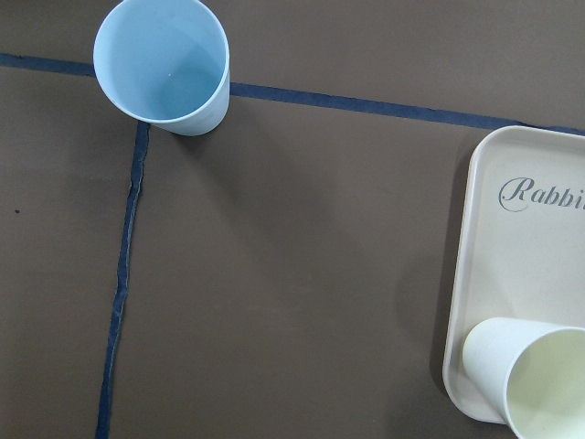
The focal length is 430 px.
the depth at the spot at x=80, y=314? 31.5 cm
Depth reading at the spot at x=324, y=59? 32.6 cm
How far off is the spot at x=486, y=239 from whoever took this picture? 32.6 cm
